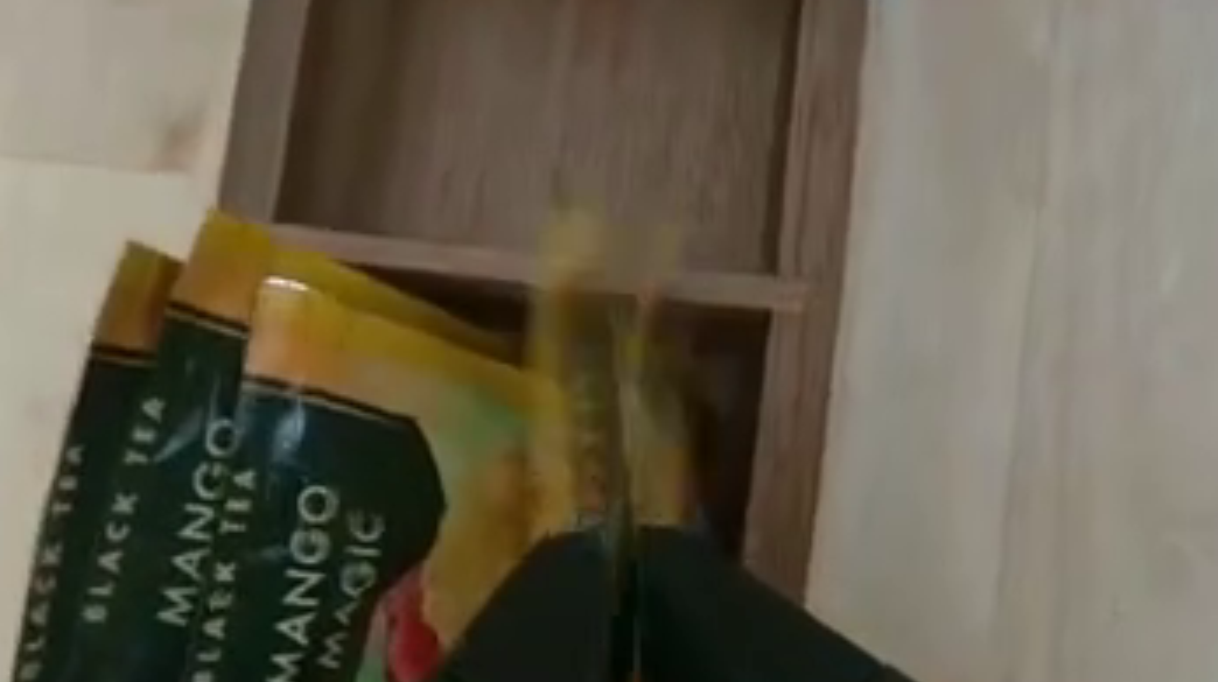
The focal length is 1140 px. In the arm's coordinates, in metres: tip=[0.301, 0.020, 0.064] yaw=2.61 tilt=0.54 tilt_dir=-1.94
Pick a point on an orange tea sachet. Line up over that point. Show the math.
Orange tea sachet: pixel (586, 368)
Spot straight below the gripper: (611, 561)
Offset right in the picture ≈ -0.002 m
Offset up in the picture ≈ 0.022 m
Picture right, in the arm's axes = (cos(yaw), sin(yaw)) = (cos(2.61), sin(2.61)) = (-0.862, 0.507)
Picture up, in the arm's axes = (-sin(yaw), cos(yaw)) = (-0.507, -0.862)
Move = offset right × picture right + offset up × picture up = -0.002 × (-0.862, 0.507) + 0.022 × (-0.507, -0.862) = (-0.009, -0.020) m
New position = tip + move = (0.301, 0.020) + (-0.009, -0.020) = (0.292, 0.000) m
Distance to move = √((-0.009)² + (-0.020)²) = 0.022 m
Already lined up (within 0.02 m)? 0.022 ≥ 0.02, so no
